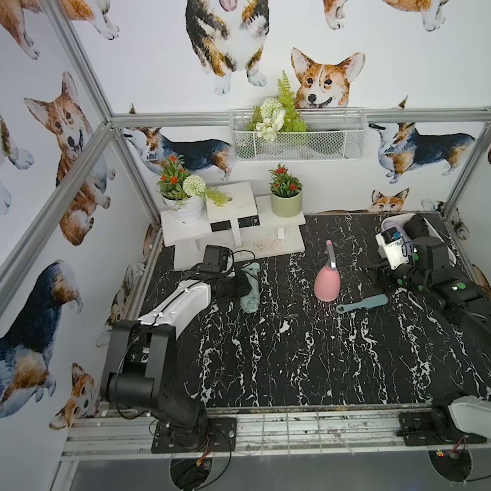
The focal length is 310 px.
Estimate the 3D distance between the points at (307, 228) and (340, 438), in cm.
70.2
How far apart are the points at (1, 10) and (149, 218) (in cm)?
72.2
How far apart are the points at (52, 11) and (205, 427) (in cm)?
102.9
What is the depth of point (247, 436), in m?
0.760
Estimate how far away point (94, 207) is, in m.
0.873
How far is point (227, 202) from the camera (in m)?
0.946
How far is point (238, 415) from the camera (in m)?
0.791
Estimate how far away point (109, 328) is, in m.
0.945
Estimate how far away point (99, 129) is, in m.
0.910
